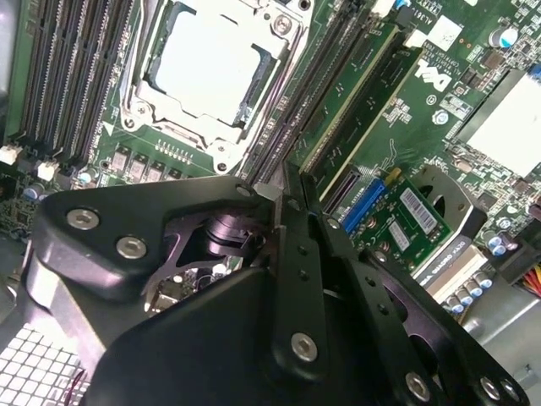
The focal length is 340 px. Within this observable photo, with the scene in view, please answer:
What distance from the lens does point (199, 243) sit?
0.110m

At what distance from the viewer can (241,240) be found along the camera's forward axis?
11.7 centimetres

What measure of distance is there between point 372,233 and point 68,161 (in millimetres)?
173

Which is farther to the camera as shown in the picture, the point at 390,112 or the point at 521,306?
the point at 521,306

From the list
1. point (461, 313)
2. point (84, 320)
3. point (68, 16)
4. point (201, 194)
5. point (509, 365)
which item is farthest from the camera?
point (461, 313)

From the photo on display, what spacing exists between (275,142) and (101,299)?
13.6 centimetres

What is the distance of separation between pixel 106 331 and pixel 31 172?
18.2 cm

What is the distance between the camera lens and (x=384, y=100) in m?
0.150

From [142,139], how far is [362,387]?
16.7 cm

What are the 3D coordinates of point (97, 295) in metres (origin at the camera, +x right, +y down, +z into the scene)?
(-0.036, 0.020, 0.069)

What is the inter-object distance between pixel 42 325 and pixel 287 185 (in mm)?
100

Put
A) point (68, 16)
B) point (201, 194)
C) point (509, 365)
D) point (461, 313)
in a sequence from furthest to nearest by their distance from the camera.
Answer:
point (461, 313) → point (509, 365) → point (68, 16) → point (201, 194)

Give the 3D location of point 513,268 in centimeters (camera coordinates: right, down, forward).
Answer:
(15.5, 4.3, 21.1)

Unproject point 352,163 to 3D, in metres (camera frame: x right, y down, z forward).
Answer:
(0.048, -0.021, 0.196)

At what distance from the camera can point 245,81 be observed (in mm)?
167

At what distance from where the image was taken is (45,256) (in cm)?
6.9

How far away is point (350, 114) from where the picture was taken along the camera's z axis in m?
0.177

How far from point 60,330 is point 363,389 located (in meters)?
0.068

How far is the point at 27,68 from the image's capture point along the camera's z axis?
0.169 meters

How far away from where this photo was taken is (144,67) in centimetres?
16.6

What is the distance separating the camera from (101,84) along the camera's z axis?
173mm

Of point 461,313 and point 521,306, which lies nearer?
point 521,306

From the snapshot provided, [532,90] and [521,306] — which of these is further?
[521,306]
